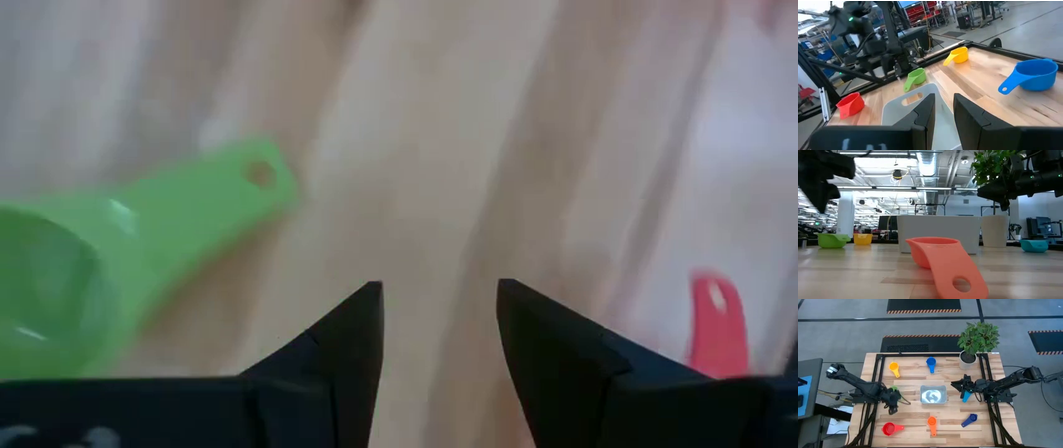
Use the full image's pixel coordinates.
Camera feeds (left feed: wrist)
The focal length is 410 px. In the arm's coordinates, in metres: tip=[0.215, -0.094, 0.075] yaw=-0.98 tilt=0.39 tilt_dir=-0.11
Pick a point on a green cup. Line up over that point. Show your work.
Green cup: pixel (75, 267)
Spot straight below the gripper: (376, 256)
Gap right in the picture ≈ -0.123 m
Gap up in the picture ≈ 0.001 m
Picture right, in the arm's axes = (cos(yaw), sin(yaw)) = (cos(-0.98), sin(-0.98)) = (0.557, -0.830)
Picture up, in the arm's axes = (-sin(yaw), cos(yaw)) = (0.830, 0.557)
Move = gap right × picture right + gap up × picture up = -0.123 × (0.557, -0.830) + 0.001 × (0.830, 0.557) = (-0.068, 0.103) m
New position = tip + move = (0.215, -0.094) + (-0.068, 0.103) = (0.147, 0.009) m
Distance to move = √((-0.068)² + 0.103²) = 0.123 m
Lined up to begin with (within 0.02 m)? 0.123 ≥ 0.02, so no
